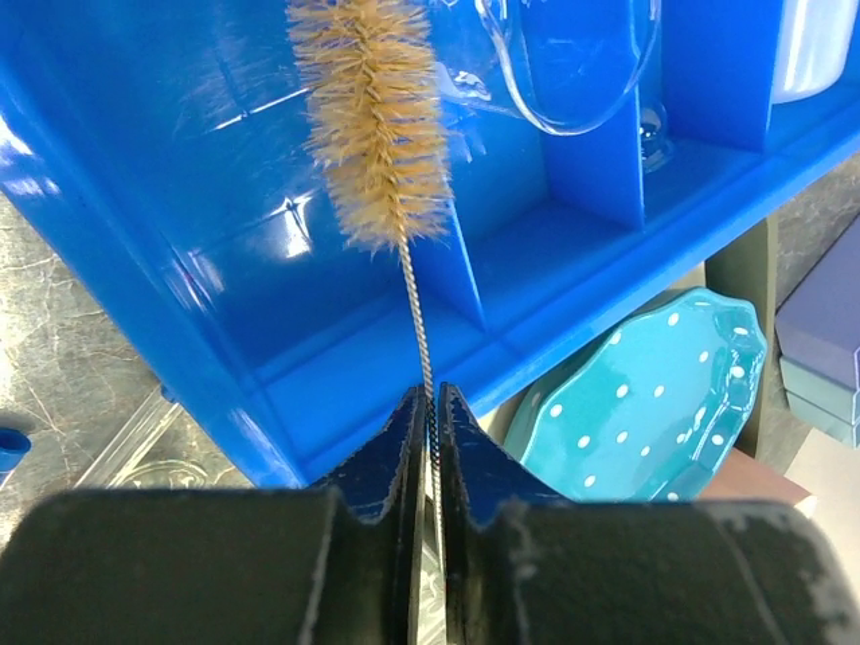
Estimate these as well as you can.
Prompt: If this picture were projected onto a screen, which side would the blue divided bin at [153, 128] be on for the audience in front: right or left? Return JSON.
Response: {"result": "left"}

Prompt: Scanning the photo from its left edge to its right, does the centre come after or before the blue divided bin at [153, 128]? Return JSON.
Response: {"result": "after"}

